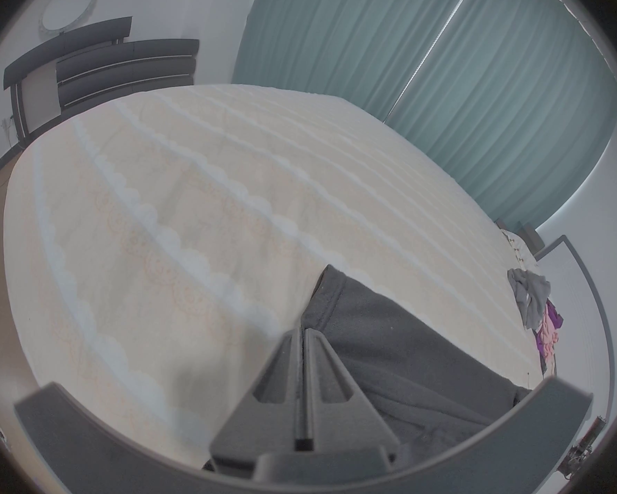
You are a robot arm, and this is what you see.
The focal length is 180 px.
From the viewpoint of this photo, the spot at pixel column 341, row 167 is 26.6cm away.
The spot at pixel column 340, row 199 appears at a camera distance of 21.5cm.
Measured from the camera, the farther of the spot at pixel column 420, row 267 and the spot at pixel column 228, row 231 is the spot at pixel column 420, row 267.
From where the picture was taken, the spot at pixel column 428, row 160 is about 78.2cm away.
The distance of the spot at pixel column 420, row 267 from the spot at pixel column 406, row 209 is about 11.6cm.
